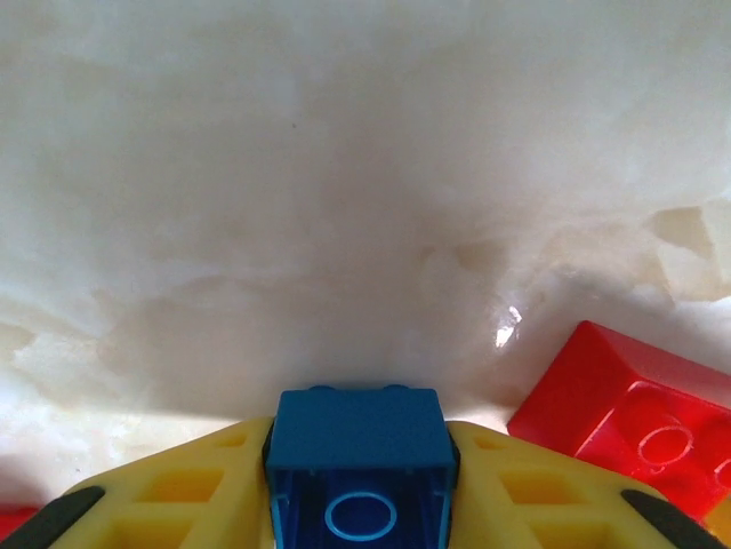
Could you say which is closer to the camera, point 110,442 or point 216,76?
point 216,76

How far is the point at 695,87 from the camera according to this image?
0.238ft

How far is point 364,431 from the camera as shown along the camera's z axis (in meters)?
0.08

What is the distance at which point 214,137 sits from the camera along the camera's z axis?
75 millimetres

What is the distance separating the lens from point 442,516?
0.260ft

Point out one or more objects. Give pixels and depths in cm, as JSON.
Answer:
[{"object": "blue lego", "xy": [356, 427], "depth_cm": 8.4}]

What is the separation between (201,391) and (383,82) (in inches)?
2.83

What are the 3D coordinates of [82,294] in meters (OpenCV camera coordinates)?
(-0.054, 0.003, 0.087)

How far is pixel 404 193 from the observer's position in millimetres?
79

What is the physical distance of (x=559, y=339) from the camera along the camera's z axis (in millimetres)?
93

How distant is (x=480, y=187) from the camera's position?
0.08 meters

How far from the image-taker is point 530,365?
0.10 m

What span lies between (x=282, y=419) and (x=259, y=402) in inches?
0.56

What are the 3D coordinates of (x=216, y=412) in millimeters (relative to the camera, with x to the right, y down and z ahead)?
(-31, 30, 99)

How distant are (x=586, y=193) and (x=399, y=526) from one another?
0.230ft

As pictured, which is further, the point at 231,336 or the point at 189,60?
the point at 231,336
